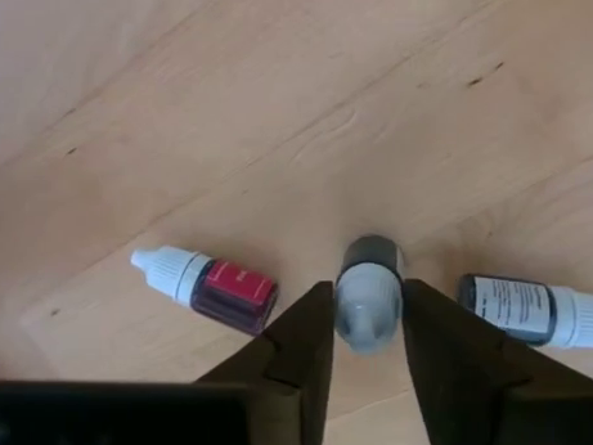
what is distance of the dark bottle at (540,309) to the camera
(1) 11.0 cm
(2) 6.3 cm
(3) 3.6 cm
1

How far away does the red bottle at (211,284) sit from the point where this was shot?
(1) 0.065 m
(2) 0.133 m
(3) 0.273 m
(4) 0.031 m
2

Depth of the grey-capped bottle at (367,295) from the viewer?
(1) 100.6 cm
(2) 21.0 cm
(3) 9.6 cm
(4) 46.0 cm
3

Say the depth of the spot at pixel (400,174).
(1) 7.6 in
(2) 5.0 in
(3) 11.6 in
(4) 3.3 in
2

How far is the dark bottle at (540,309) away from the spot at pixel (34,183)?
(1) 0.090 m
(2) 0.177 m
2

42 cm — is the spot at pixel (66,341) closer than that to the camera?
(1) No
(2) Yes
2

